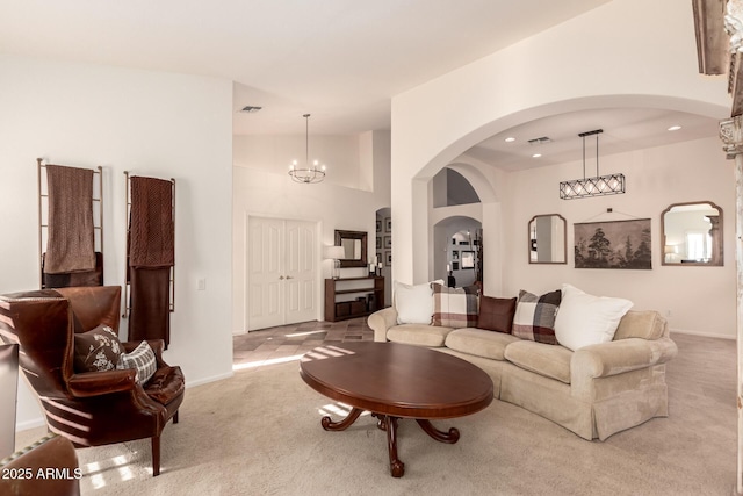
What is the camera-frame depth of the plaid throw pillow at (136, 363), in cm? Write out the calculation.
Edge pixels: (146, 340), (118, 369)
Physical size across the view ≈ 26.7 cm
Size in the image = sqrt((146 - 118)^2 + (369 - 340)^2) = 40 px
Focal length ≈ 380 px
Distance from the camera = focal length * physical size / size in the image = 380 * 26.7 / 40 = 253.7 cm
